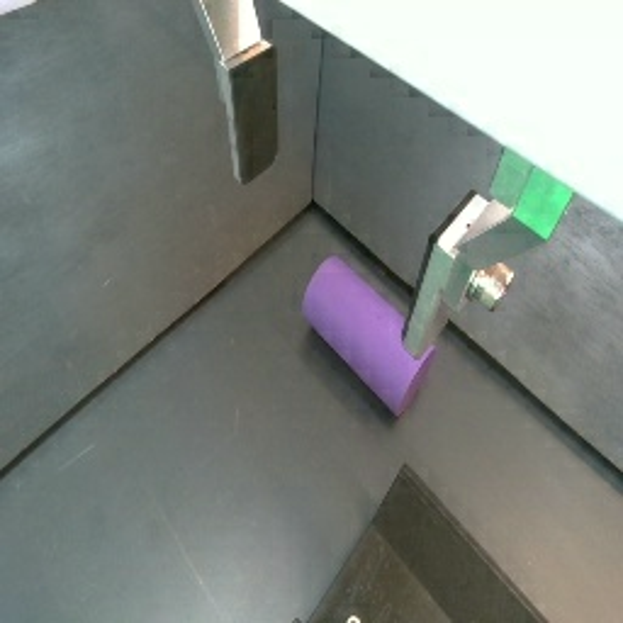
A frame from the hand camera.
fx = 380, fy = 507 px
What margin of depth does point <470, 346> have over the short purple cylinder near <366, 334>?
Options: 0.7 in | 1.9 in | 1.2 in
1.9 in
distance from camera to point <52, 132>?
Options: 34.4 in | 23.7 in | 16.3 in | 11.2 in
11.2 in
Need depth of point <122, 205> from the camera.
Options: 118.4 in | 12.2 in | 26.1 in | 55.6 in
12.2 in
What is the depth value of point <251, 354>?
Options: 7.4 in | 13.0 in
13.0 in
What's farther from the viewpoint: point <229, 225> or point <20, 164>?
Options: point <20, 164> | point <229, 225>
point <229, 225>
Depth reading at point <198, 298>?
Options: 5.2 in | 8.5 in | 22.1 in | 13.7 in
13.7 in
